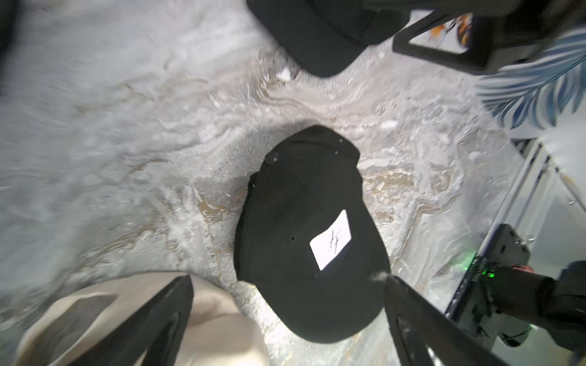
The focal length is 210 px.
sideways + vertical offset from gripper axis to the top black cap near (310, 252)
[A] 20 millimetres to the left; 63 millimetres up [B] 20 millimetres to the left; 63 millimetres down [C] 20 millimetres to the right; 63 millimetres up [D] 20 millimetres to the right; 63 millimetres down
D
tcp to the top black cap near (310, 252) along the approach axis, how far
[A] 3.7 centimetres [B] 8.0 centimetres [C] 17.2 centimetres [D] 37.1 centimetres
B
